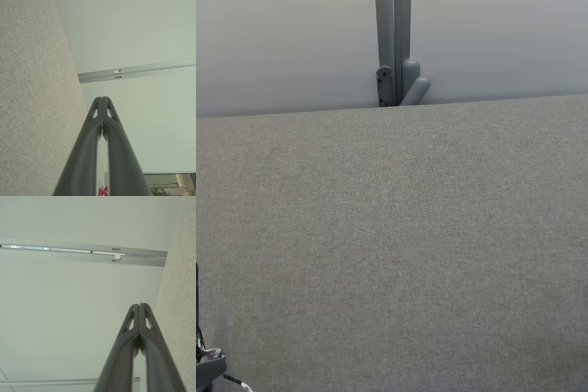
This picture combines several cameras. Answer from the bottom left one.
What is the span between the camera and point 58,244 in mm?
689

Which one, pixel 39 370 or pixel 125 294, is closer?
pixel 125 294

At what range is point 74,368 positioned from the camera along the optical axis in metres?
1.105

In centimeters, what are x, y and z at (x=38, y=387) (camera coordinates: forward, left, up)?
(120.7, 40.4, -64.7)

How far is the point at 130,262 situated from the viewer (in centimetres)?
71.4

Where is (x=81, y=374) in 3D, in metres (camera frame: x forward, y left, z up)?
(1.146, 0.106, -0.553)

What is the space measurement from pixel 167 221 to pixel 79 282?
462 millimetres

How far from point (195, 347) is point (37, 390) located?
1.312 m

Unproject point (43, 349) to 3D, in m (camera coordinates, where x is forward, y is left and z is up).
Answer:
(1.002, 0.301, -0.315)

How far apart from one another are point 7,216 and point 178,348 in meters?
0.710

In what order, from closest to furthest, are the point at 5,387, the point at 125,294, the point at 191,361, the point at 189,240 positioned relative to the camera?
1. the point at 191,361
2. the point at 189,240
3. the point at 125,294
4. the point at 5,387

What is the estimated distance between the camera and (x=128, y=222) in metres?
0.628

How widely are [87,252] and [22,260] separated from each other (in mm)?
258

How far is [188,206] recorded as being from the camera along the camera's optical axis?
26.2 centimetres

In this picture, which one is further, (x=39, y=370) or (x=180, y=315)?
(x=39, y=370)

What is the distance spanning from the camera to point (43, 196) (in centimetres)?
60.6

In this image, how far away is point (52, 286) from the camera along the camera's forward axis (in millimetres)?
781

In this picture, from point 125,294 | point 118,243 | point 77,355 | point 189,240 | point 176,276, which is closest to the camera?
point 189,240

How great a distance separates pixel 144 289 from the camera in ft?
2.546

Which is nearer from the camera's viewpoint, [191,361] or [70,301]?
[191,361]

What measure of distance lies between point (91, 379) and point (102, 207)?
3.550 ft

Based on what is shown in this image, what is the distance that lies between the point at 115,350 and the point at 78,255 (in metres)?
0.660

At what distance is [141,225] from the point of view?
2.061 feet
